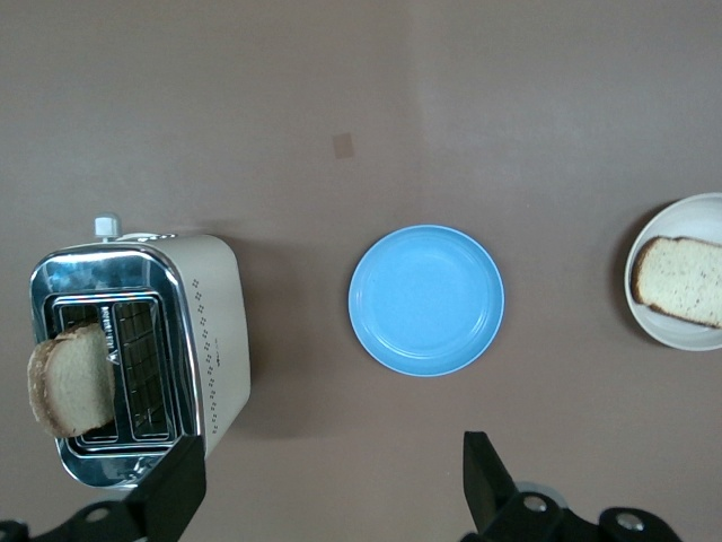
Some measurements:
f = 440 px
In a top-bottom mirrored copy of this photo, which side shows the slice @ (x=71, y=383), left or right?
A: left B: right
=> A
Could the gripper sweep through the whole right half of the photo and hit the slice @ (x=71, y=383)?
A: yes B: no
=> B
